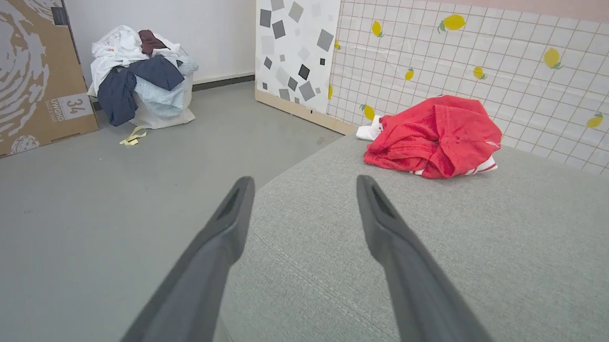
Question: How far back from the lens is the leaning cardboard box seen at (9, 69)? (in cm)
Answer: roughly 89.7 centimetres

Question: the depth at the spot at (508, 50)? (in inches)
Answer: roughly 32.5 inches

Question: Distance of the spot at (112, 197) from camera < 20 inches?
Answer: no

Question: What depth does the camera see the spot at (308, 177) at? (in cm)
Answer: roughly 39.6 centimetres

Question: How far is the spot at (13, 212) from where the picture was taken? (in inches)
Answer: roughly 30.5 inches

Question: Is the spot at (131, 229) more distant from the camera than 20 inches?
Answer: yes

